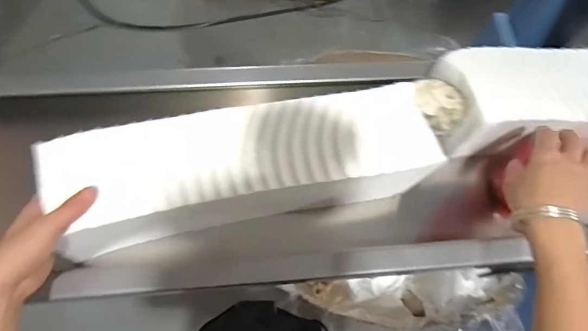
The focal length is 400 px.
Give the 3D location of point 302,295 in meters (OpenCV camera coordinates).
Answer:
(0.015, 0.231, 0.713)

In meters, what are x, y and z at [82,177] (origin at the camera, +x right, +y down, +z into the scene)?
(-0.232, 0.013, 0.439)

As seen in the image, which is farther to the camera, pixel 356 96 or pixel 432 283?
pixel 432 283

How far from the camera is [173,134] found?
46.2 cm

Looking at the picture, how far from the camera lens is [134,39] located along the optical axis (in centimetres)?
174.8

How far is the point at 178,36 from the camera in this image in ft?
5.78

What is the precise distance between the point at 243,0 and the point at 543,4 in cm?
122.5

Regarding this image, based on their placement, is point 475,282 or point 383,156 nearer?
point 383,156

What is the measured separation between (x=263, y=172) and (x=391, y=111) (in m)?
0.18

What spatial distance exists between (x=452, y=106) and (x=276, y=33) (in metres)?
1.32

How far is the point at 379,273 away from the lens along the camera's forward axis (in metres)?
0.49

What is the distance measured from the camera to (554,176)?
41.1 cm

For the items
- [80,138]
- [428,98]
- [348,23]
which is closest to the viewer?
[80,138]

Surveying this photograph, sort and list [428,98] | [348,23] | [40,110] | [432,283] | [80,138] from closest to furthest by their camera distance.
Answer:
[80,138] → [428,98] → [40,110] → [432,283] → [348,23]

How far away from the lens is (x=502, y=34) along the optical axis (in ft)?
2.71

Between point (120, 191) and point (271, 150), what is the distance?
0.566 ft

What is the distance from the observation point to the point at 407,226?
26.28 inches

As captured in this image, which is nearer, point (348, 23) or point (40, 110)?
point (40, 110)

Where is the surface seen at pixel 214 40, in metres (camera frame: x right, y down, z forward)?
(-0.346, -0.541, 1.742)

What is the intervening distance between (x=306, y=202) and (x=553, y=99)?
352 mm

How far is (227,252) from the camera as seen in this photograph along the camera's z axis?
2.031 feet

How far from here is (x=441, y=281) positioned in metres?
0.78

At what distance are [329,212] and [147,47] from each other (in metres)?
1.47
